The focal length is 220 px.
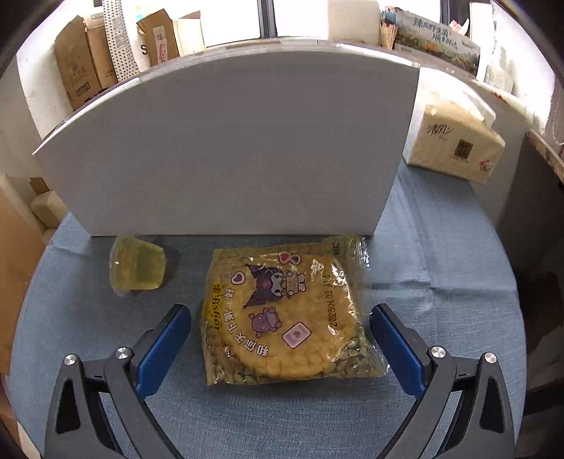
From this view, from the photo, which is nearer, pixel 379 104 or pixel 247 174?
pixel 379 104

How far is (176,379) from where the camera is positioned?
101 mm

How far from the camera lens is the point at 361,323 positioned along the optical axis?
0.104 metres

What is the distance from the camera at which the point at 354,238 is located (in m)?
0.139

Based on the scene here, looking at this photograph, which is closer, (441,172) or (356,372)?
(356,372)

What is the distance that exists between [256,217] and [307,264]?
0.047m

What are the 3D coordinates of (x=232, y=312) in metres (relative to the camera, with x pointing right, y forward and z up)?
(-0.024, 0.109, -0.036)

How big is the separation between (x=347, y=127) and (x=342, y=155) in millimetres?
16

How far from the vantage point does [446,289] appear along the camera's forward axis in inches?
4.64

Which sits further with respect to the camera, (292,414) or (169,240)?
(169,240)

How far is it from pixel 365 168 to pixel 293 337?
0.093 meters

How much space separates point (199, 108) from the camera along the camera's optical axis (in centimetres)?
8.0

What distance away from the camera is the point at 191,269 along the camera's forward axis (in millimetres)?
145

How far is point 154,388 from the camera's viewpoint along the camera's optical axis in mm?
63

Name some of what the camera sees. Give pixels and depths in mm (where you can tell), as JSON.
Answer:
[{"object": "packet", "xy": [286, 314], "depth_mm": 106}, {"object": "box wall", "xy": [229, 148], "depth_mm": 99}, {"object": "tissue pack", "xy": [455, 145]}, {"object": "jelly cup", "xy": [138, 270], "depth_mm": 124}]

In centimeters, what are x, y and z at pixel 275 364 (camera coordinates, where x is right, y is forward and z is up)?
(-0.1, 9.3, -5.8)

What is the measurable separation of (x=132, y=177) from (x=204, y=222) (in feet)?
0.202

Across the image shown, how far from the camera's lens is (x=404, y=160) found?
210 millimetres
